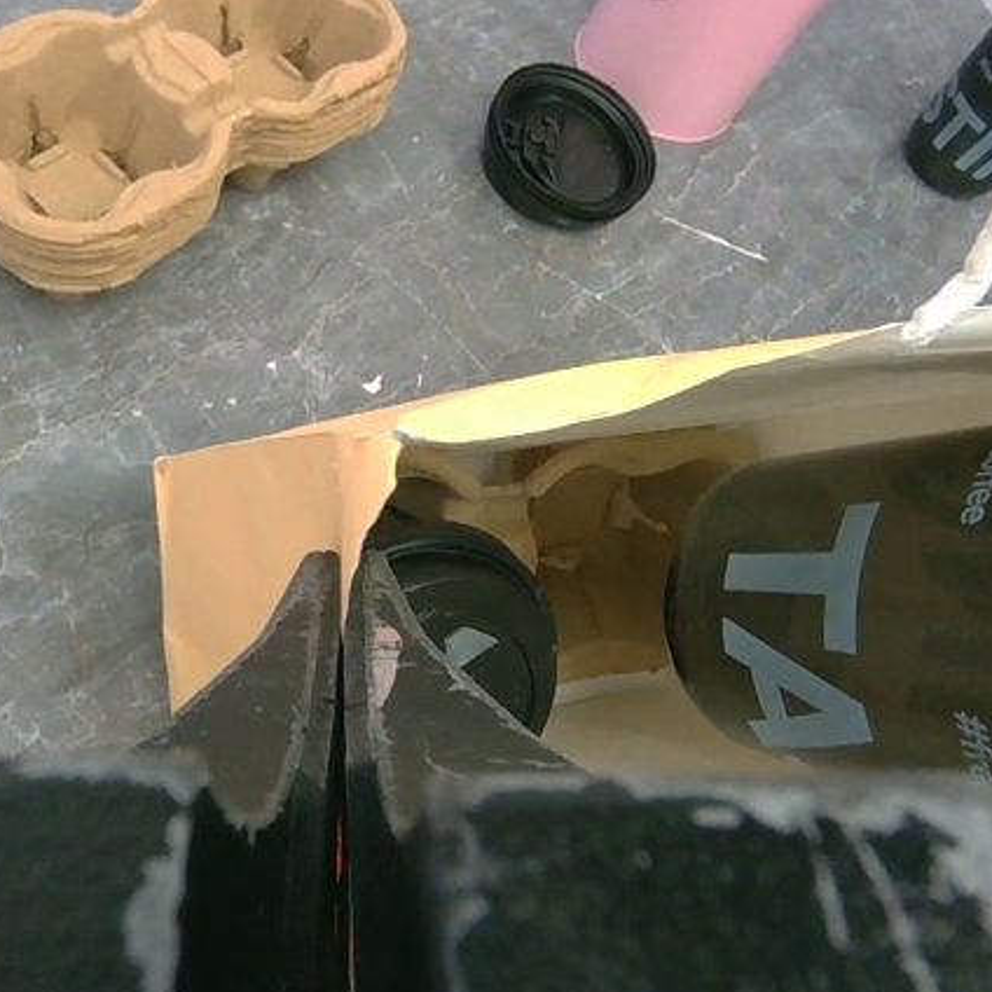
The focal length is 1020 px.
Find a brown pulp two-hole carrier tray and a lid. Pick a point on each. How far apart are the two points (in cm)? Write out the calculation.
Brown pulp two-hole carrier tray: pixel (97, 113), depth ≈ 43.2 cm
Lid: pixel (565, 148), depth ≈ 53.2 cm
Difference in the image plane ≈ 22.1 cm
Depth difference = 53.2 - 43.2 = 10.0 cm
Total distance = sqrt(difference in the image plane^2 + depth difference^2) = sqrt(22.1^2 + 10.0^2) = 24.3 cm
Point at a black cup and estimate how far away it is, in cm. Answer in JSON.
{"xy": [965, 136], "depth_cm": 59.3}
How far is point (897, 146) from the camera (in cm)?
64.1
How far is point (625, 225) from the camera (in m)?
0.543
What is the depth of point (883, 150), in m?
0.635
